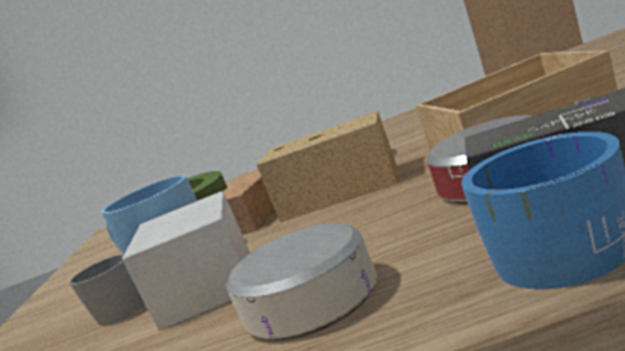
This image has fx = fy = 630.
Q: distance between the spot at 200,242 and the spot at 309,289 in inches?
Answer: Approximately 4.6 in.
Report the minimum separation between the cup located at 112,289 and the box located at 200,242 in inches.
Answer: Approximately 0.7 in.
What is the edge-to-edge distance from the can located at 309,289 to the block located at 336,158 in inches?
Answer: Approximately 5.8 in.
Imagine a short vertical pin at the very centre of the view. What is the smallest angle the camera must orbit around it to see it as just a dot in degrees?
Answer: Approximately 78 deg.
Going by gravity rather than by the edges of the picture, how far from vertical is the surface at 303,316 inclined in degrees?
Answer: Approximately 0 deg.
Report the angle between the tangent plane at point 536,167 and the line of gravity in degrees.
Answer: Approximately 1 deg.
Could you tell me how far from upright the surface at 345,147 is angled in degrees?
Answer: Approximately 0 deg.
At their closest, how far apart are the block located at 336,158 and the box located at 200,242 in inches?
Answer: Approximately 2.5 in.
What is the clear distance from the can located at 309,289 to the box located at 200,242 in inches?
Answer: Approximately 0.9 in.
